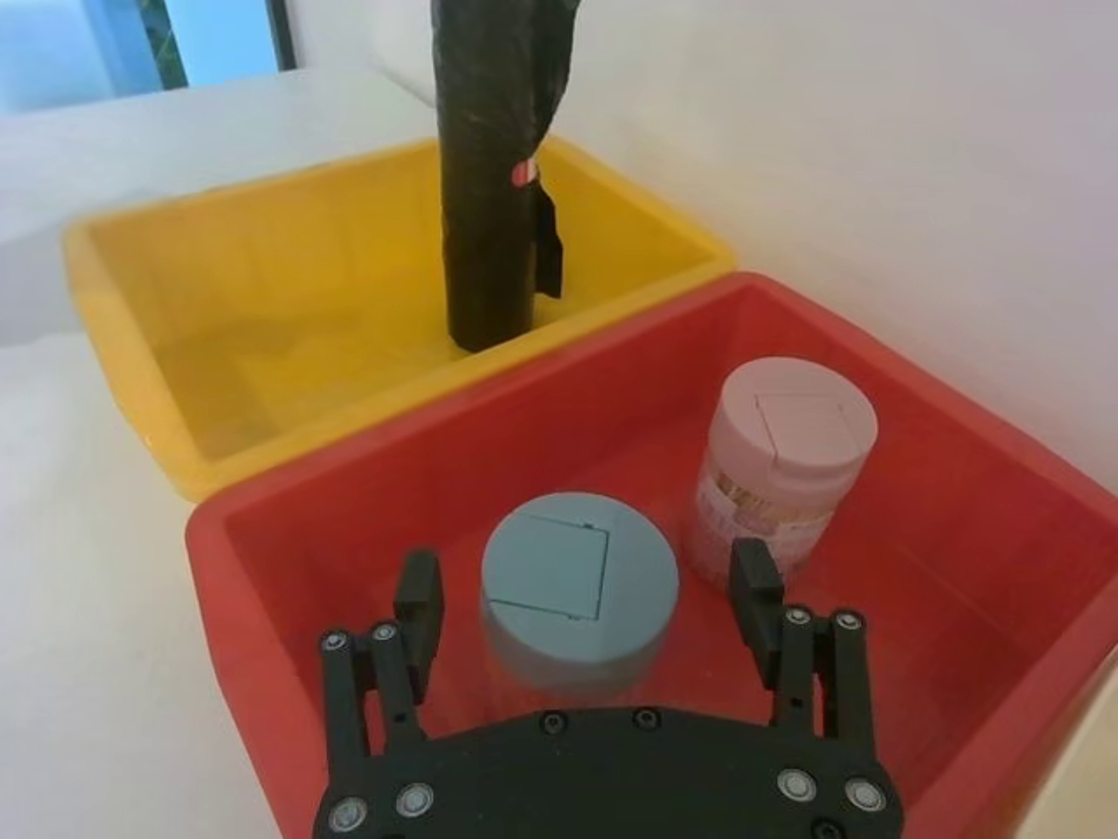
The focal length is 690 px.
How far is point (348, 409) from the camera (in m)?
0.218
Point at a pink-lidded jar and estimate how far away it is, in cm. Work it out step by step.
Position in the image: (793, 429)
Endpoints: (705, 455), (842, 497)
Size in the image = √((842 - 705)² + (497 - 455)²) = 143 px
Actual size ≈ 4.3 cm
Depth = focal length · actual size / size in the image = 690 · 4.3 / 143 = 20.7 cm
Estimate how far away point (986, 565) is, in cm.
23.9
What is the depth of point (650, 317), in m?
0.262
